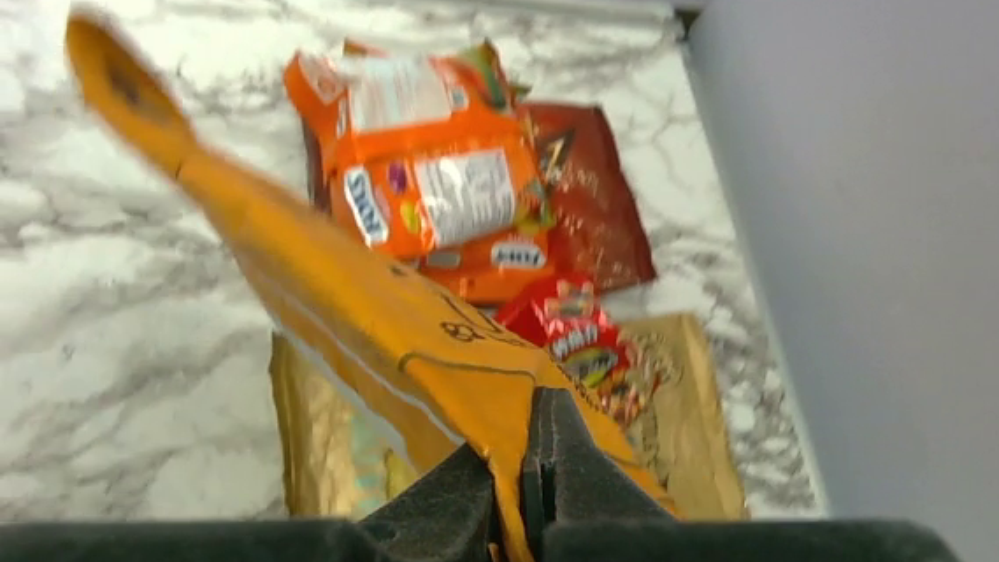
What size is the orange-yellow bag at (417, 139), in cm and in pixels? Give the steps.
Real span: about 11.4 cm
Edges: (386, 56), (457, 245)
Span in pixels = sqrt((457 - 386)^2 + (245 - 56)^2) = 202 px
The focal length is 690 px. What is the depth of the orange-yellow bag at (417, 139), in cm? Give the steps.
Depth = focal length * real span / span in pixels = 690 * 11.4 / 202 = 38.9 cm
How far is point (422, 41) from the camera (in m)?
0.541
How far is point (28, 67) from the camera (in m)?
0.432
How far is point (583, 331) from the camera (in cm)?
36.6
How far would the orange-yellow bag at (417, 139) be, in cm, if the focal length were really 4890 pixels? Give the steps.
Depth = focal length * real span / span in pixels = 4890 * 11.4 / 202 = 276.0 cm
